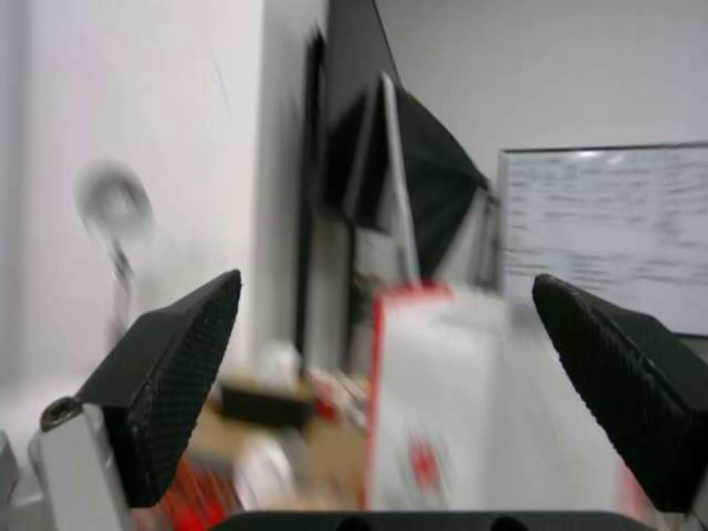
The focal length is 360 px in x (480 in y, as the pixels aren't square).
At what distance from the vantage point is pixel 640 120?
2342mm

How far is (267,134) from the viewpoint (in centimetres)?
94.8

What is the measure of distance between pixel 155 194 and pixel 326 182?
0.487 meters

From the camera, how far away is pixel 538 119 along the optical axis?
100.33 inches

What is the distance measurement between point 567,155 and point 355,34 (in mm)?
1821

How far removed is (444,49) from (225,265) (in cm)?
245.7

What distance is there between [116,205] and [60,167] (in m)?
0.601

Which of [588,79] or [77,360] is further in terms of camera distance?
[588,79]

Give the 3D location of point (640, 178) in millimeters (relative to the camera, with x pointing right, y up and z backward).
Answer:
(1747, 400, -2159)

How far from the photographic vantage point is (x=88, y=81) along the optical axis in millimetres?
1060

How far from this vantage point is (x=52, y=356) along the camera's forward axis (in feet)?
3.763

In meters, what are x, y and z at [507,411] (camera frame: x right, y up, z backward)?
(0.117, -0.083, -0.271)

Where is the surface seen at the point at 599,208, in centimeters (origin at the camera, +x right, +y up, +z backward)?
(154.7, 27.3, -223.3)

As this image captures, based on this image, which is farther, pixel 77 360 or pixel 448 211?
pixel 448 211

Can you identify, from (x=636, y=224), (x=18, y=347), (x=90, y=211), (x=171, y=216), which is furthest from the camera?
(x=636, y=224)

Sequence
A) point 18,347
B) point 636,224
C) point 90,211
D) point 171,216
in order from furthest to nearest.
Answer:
point 636,224
point 18,347
point 171,216
point 90,211

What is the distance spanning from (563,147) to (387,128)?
69.11 inches

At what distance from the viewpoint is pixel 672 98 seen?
2.287 metres

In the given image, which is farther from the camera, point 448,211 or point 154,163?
point 448,211

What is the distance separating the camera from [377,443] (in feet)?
0.982

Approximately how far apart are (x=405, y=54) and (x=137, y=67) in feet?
7.526

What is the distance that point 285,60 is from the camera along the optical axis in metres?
0.999

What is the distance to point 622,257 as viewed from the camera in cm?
220.1
